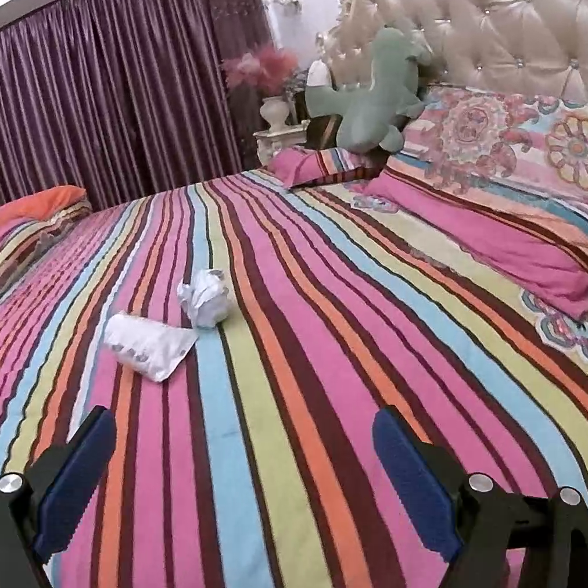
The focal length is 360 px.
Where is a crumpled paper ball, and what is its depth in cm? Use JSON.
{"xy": [204, 297], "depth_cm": 43.0}
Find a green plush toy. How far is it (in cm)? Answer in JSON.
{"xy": [375, 92], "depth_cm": 78.4}
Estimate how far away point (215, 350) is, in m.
0.41
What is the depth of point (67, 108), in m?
2.25
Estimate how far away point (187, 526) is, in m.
0.23
